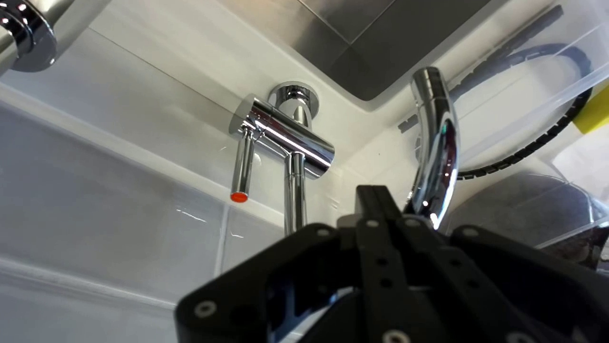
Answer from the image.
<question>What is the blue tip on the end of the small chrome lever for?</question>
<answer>The tip is orange-red, not blue.</answer>
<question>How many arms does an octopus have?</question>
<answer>An octopus has eight arms.</answer>
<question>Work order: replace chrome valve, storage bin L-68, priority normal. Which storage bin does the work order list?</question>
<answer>The work order lists storage bin L-68.</answer>
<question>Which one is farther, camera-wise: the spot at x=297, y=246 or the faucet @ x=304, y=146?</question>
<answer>the faucet @ x=304, y=146</answer>
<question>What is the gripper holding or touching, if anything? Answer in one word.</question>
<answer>Unclear</answer>
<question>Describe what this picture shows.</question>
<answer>Shiny chrome plumbing fixtures are mounted by pale panels, with a black gripper in the foreground and a dark cable off to the right.</answer>
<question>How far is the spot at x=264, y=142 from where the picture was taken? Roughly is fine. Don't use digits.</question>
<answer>thirty centimetres</answer>
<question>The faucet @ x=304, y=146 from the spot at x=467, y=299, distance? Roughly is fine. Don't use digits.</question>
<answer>twenty-four centimetres</answer>
